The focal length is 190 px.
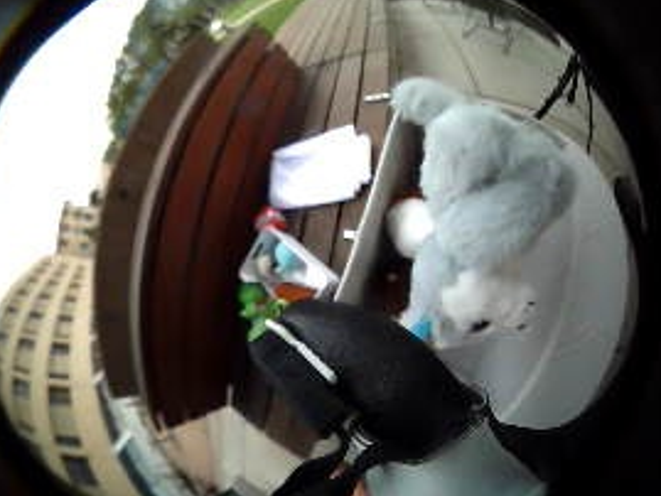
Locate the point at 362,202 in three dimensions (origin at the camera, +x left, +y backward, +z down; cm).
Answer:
(-13.2, -76.3, -17.9)

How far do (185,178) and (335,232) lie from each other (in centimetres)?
68.2

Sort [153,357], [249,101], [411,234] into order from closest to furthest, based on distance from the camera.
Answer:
[411,234]
[153,357]
[249,101]

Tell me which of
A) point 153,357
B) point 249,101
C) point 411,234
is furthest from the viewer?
point 249,101

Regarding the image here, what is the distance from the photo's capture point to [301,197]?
83.9cm

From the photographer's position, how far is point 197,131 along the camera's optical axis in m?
0.603

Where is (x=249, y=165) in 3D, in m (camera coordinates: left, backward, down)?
(0.399, -0.854, -0.425)

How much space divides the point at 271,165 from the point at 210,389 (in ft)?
4.444

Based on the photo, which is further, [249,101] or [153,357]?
[249,101]

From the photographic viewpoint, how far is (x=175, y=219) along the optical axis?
23.78 inches

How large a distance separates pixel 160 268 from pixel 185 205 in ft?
0.975

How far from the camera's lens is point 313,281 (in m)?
0.783

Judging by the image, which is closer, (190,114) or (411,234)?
(411,234)

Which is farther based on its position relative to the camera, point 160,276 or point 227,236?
point 227,236

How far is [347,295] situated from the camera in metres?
0.256

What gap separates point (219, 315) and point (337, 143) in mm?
1024

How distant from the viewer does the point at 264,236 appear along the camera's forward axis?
792 mm

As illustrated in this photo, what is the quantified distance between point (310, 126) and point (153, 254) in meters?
1.008

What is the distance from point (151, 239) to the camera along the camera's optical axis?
53.3cm

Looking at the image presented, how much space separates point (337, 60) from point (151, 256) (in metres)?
1.608

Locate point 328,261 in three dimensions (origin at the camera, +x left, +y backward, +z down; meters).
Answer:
(0.008, -0.774, 0.054)

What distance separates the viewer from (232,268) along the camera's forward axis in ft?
2.817

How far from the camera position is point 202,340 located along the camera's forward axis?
75.9 centimetres
